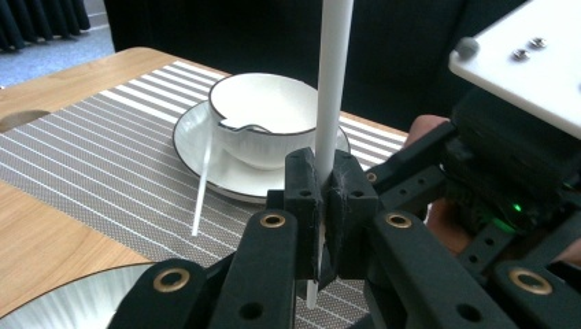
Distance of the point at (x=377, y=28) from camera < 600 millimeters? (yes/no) No.
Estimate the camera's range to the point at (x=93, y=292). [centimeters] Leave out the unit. 16.3
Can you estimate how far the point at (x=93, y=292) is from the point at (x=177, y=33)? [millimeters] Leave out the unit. 1424
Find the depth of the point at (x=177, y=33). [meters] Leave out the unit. 1.352
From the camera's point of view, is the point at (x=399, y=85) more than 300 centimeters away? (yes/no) No.
